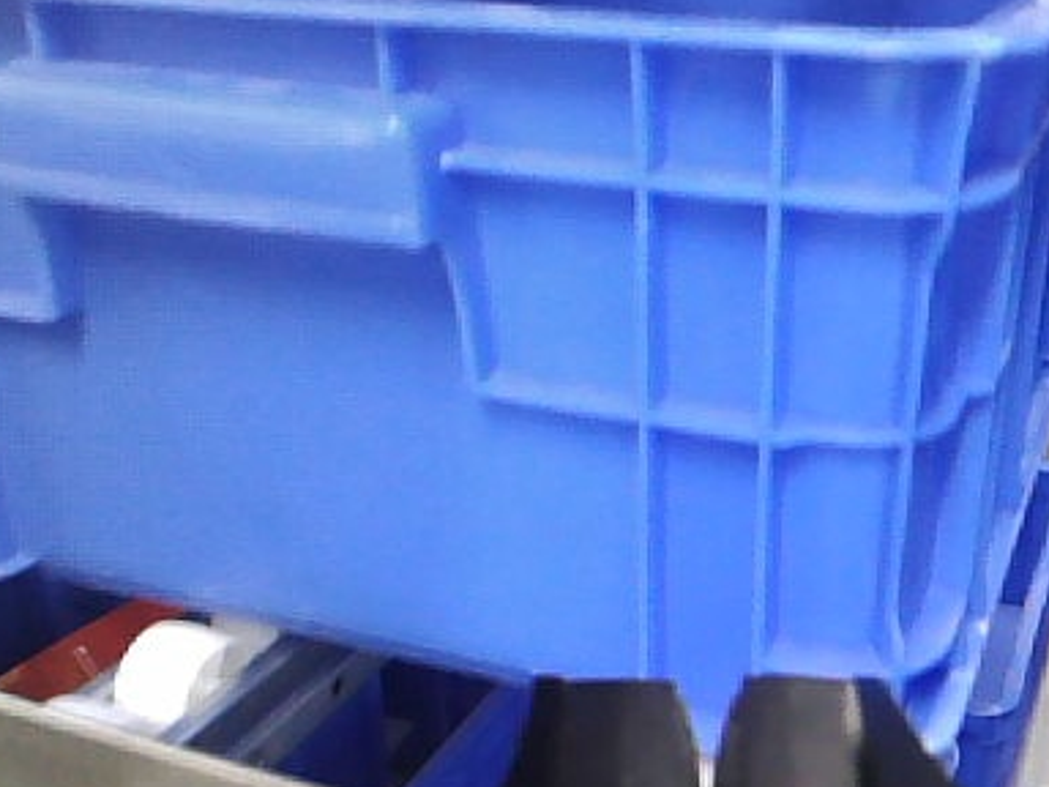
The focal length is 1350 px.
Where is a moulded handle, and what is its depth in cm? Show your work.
Pixel: (230, 151)
Endpoints: (200, 221), (217, 77)
Span in the image = sqrt((217 - 200)**2 + (221 - 77)**2) = 145 px
Physical span ~ 2.9 cm
Distance = focal length * physical span / span in the image = 1350 * 2.9 / 145 = 27.0 cm
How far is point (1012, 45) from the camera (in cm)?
24.3
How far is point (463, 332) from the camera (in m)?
0.281
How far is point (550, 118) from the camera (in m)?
0.261
